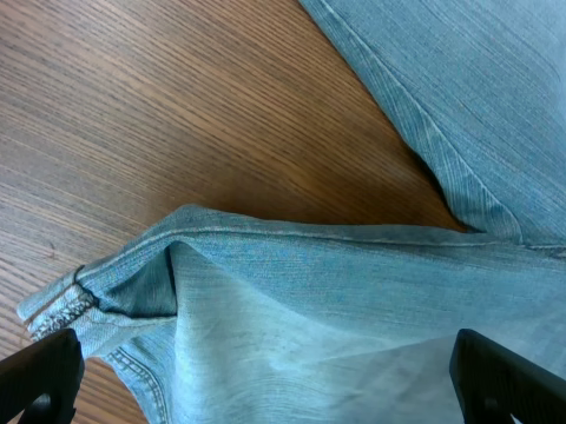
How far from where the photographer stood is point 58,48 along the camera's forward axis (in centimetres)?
19.1

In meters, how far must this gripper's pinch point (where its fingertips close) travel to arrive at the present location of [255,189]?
0.139

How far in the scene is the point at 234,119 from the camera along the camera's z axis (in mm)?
212

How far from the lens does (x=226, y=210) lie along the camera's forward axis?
22.8cm

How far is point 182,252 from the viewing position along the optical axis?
0.676 feet

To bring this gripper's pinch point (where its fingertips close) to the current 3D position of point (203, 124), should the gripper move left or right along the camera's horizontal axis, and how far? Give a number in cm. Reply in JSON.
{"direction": "left", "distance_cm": 4.0}

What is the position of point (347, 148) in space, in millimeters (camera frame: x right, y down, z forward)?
(37, -37, 226)

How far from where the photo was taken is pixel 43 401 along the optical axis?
0.081 m

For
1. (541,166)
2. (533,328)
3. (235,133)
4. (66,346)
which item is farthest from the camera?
(533,328)

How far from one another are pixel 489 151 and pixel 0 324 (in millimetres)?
318

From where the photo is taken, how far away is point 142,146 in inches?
8.28

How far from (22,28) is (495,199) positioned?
0.281 metres

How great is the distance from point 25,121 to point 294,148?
14.7cm

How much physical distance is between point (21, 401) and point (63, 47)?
18.1cm

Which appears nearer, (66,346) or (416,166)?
(66,346)

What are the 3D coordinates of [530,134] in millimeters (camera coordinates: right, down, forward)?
(147, -46, 232)

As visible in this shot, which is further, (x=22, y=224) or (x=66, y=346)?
(x=22, y=224)

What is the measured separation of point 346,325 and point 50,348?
0.629 ft

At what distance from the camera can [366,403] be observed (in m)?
0.284

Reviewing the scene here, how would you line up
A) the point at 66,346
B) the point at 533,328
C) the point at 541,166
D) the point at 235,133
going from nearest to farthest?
the point at 66,346 < the point at 235,133 < the point at 541,166 < the point at 533,328

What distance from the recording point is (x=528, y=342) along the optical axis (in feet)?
0.930

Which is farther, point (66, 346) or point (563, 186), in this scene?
point (563, 186)

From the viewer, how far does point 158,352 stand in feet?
0.756

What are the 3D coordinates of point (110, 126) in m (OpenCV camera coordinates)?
(-0.094, -0.047, 0.205)

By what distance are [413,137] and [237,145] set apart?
103mm

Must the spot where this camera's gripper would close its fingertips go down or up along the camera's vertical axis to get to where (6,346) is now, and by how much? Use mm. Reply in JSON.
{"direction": "down", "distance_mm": 52}

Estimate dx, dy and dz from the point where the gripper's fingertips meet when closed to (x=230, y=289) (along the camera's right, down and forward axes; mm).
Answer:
(-27, 11, 128)
